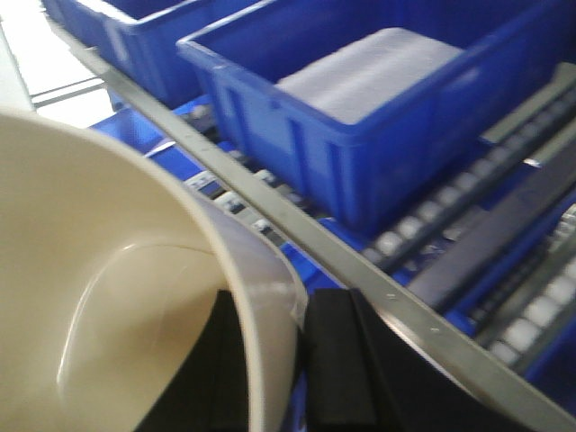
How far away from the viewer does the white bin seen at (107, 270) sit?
17.0 centimeters
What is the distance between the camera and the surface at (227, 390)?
7.6 centimeters
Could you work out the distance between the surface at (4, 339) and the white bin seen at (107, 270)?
3.9 centimeters
